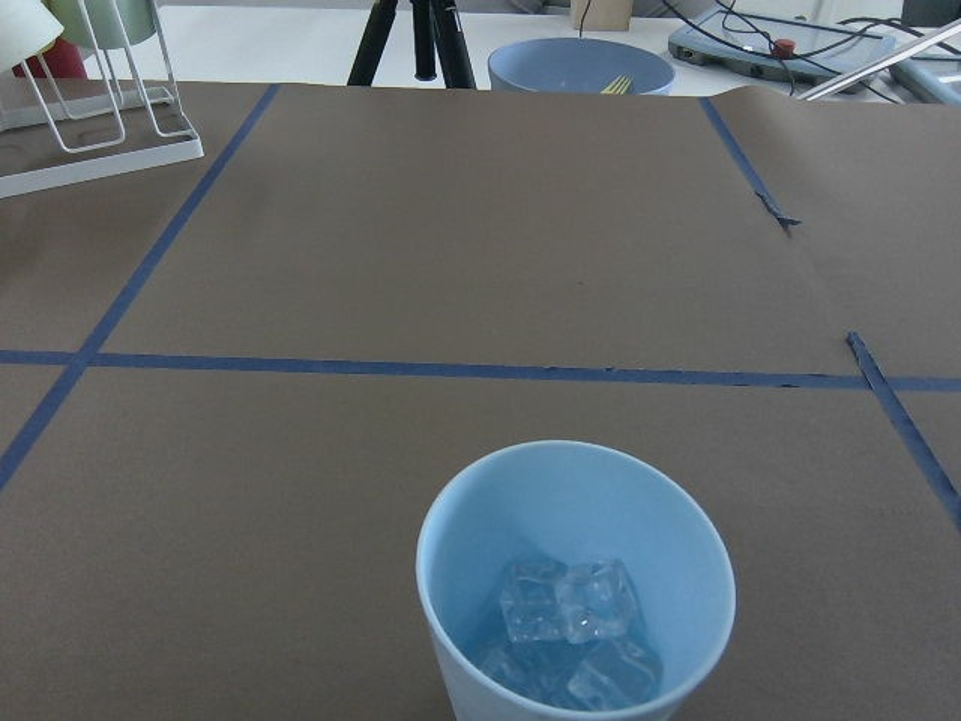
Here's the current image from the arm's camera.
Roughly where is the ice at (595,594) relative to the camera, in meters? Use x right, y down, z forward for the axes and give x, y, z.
[0.036, 0.072, 0.220]

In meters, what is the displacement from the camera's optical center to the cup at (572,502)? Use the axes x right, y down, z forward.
[0.028, 0.043, 0.216]

